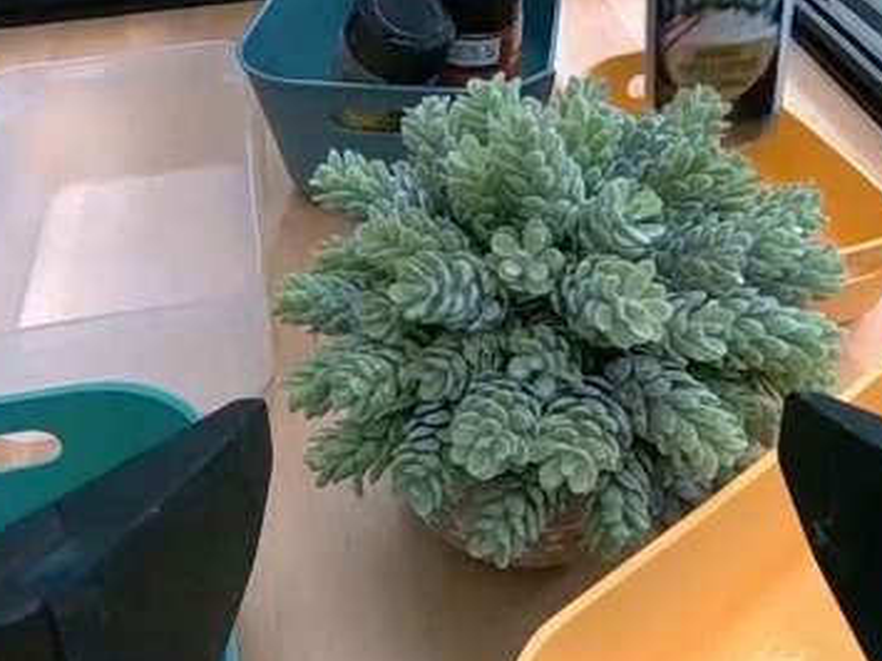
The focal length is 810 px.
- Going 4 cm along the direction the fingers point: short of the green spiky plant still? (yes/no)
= Yes.
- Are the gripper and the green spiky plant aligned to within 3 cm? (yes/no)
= Yes.
